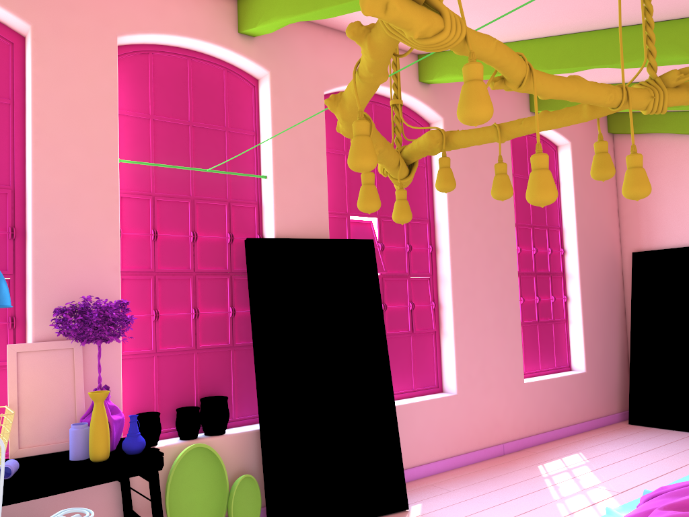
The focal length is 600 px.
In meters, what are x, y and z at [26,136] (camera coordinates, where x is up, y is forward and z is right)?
(0.85, 3.95, -2.10)

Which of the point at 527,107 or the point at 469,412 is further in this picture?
the point at 527,107

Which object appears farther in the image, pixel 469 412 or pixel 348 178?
pixel 469 412

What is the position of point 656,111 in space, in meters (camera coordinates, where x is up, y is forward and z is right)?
(0.62, 2.41, 1.26)

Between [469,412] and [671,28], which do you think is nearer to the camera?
[671,28]

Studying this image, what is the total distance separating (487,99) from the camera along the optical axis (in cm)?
164

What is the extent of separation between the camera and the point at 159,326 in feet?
14.6

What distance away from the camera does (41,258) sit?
3.80 m

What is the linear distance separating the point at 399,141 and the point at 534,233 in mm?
4573

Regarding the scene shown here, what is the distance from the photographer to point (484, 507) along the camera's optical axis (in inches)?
186

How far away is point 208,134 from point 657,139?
5.96 metres

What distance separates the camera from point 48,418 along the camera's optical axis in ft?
12.0

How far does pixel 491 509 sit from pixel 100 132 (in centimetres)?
403

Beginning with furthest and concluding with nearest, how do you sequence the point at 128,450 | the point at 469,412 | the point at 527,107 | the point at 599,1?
the point at 527,107
the point at 469,412
the point at 599,1
the point at 128,450

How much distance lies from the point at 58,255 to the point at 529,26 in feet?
12.5

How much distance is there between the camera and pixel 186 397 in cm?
453

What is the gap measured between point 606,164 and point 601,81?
4.25 meters

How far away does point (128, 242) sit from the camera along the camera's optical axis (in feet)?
14.3

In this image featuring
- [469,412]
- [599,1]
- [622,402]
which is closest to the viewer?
[599,1]

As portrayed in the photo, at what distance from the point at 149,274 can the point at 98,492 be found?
1514 millimetres

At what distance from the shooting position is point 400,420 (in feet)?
18.0

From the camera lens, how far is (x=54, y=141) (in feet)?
12.8

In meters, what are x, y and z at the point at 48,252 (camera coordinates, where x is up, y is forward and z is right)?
(0.08, 3.83, -1.90)
